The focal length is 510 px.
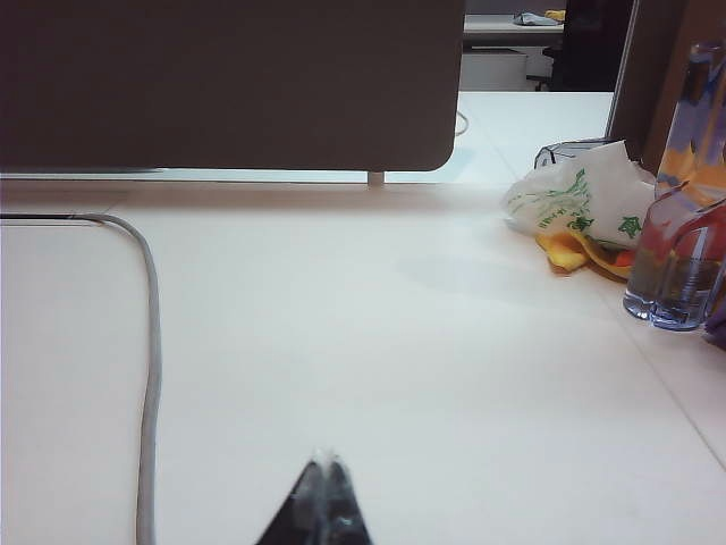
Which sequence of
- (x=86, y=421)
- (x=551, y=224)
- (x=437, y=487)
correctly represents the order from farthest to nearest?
1. (x=551, y=224)
2. (x=86, y=421)
3. (x=437, y=487)

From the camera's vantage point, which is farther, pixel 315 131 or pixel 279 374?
pixel 315 131

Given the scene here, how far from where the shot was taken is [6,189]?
2.320 ft

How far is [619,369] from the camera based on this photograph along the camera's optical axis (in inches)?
14.69

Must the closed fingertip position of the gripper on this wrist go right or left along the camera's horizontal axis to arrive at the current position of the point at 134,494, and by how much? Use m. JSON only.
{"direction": "left", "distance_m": 0.117}

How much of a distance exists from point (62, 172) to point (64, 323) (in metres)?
0.400

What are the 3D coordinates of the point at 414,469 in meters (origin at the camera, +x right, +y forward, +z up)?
(0.026, 0.293, -0.113)

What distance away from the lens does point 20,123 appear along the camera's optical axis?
67.5 centimetres

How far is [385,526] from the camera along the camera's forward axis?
0.860ft

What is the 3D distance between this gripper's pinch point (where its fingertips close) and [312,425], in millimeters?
236

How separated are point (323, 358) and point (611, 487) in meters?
0.201

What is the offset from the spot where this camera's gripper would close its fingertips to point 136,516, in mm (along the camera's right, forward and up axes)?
(-111, 171, -89)

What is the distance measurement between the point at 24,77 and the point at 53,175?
0.142 meters

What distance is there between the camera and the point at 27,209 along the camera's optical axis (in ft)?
2.097

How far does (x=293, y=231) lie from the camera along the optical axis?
0.587m

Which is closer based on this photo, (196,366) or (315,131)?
(196,366)

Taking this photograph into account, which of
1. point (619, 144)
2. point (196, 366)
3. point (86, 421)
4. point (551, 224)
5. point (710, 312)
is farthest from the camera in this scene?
point (551, 224)

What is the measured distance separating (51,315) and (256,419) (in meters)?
0.227

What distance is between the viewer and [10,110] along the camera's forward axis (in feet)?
2.190

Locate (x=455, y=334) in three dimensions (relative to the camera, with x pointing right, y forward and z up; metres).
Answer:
(0.068, 0.409, -0.050)

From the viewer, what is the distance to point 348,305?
44.6cm

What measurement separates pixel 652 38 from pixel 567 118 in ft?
1.761

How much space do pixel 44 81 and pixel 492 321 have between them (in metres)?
0.620

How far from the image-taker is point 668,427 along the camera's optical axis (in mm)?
323

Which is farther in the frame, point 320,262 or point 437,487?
point 320,262

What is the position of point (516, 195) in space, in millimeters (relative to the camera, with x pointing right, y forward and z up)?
(161, 565, 82)

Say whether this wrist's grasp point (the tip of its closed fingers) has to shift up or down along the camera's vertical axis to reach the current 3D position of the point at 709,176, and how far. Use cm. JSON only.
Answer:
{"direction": "up", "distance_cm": 10.2}
